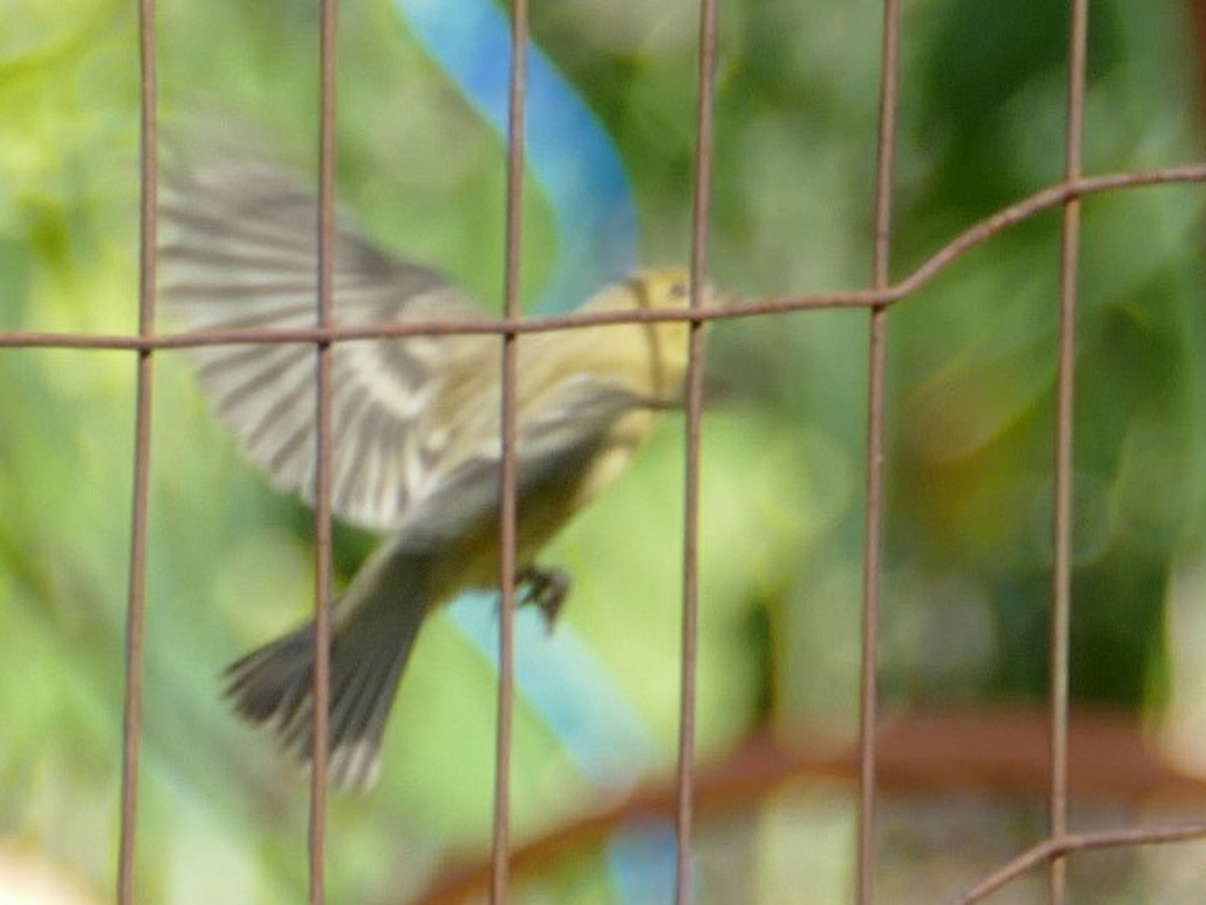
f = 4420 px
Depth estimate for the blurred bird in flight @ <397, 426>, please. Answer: 29.1 inches.
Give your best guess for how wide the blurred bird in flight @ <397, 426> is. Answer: 3.5 inches.
